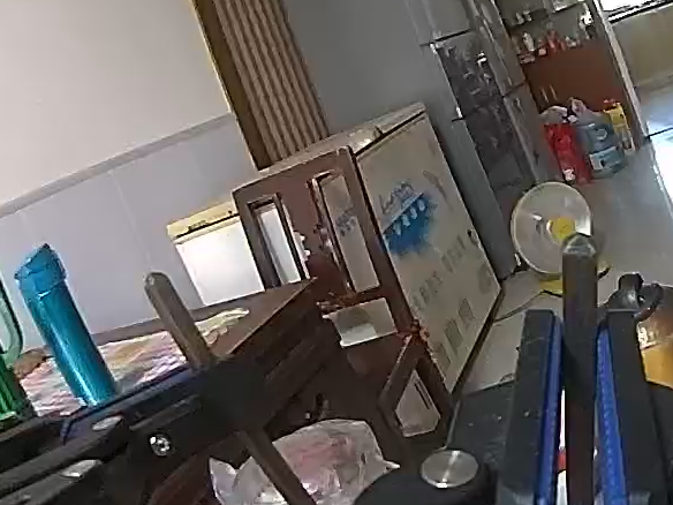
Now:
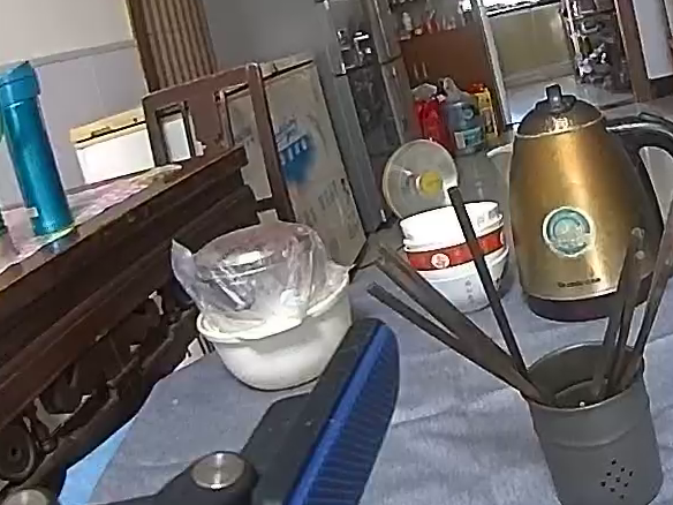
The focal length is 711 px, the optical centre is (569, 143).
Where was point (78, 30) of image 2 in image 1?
[168, 115]
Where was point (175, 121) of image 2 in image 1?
[270, 211]
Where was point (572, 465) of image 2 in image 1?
out of view
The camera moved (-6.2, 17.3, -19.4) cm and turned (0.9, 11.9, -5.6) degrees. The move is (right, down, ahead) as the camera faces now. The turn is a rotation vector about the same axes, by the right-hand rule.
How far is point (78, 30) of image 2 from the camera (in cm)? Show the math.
In image 1: (168, 115)
Lens distortion: too large to triangulate
Estimated depth ~ 203.9 cm
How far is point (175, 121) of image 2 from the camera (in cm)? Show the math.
In image 1: (270, 211)
Lens distortion: too large to triangulate
Estimated depth ~ 174.0 cm
